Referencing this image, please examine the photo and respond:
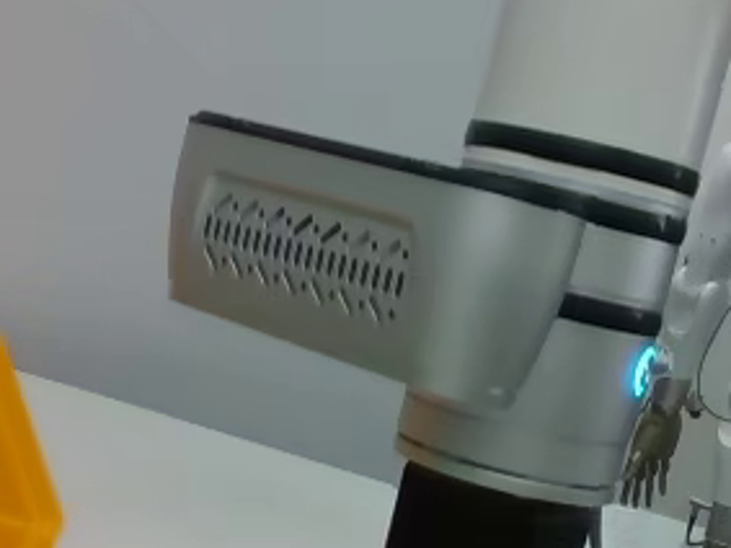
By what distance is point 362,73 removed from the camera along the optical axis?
84.8 cm

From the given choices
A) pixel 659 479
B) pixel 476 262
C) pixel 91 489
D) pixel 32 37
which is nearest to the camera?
pixel 476 262

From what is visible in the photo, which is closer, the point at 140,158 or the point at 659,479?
the point at 140,158

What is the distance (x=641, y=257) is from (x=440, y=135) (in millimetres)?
509

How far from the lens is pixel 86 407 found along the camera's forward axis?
0.815 meters

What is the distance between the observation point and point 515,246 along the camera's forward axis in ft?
1.115

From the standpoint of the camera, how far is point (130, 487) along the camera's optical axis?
730 millimetres

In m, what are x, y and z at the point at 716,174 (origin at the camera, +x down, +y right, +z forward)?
(-0.141, 0.499, 2.253)

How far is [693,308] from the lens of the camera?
2.244 meters

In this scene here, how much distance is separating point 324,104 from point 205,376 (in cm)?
16.6

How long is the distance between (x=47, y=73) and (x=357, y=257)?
527 millimetres

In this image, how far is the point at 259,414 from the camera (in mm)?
888

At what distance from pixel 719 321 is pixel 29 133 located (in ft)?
4.652

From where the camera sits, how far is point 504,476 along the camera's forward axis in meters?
0.352

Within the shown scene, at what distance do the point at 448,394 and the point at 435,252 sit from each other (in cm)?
3.2

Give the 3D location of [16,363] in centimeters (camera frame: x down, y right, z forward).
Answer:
(5.0, -19.5, 87.9)

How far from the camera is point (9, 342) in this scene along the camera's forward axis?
2.876 feet

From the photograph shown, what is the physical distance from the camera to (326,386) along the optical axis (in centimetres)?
88.6

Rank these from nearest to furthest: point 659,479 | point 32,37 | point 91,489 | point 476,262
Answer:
1. point 476,262
2. point 91,489
3. point 32,37
4. point 659,479

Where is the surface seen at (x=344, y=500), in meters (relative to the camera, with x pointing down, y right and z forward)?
(0.114, -0.010, 0.784)

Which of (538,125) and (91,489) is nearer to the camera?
(538,125)

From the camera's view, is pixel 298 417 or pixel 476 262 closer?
pixel 476 262

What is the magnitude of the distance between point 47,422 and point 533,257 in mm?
488
